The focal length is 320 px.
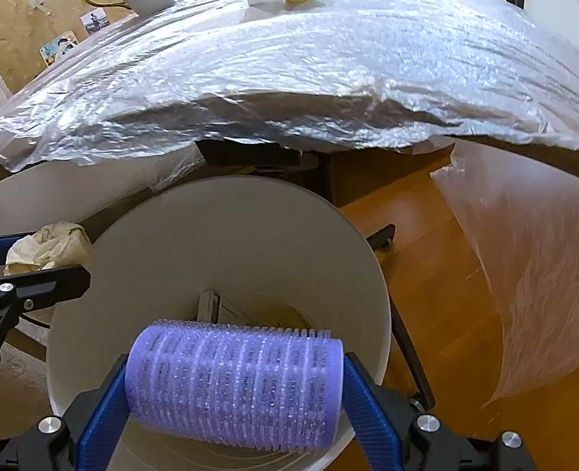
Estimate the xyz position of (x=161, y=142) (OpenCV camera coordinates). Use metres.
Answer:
(-0.052, -0.041, 0.124)

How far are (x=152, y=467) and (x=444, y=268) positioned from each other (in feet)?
3.39

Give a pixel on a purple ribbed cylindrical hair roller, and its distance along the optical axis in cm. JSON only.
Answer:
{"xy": [234, 386], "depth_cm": 8.5}

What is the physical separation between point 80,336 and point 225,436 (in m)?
0.22

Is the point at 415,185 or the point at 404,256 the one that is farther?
the point at 415,185

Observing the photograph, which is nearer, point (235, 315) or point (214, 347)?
point (214, 347)

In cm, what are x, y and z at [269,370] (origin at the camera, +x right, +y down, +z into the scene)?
(-0.5, 3.9, 8.7)

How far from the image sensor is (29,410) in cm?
37.7

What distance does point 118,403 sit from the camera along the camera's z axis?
0.08 metres

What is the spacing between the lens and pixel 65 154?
0.437 feet

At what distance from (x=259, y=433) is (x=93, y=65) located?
30.5cm

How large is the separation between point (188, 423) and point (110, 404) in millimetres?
26

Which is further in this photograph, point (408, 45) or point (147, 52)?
point (147, 52)

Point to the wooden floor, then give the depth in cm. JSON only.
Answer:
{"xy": [489, 346], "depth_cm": 80.9}

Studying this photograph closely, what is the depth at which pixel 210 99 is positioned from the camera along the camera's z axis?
0.12m

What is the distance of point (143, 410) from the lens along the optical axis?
0.282 ft

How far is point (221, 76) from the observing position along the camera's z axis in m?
0.14

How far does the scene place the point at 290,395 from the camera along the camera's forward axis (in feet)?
0.27

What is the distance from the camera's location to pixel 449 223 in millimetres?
1100
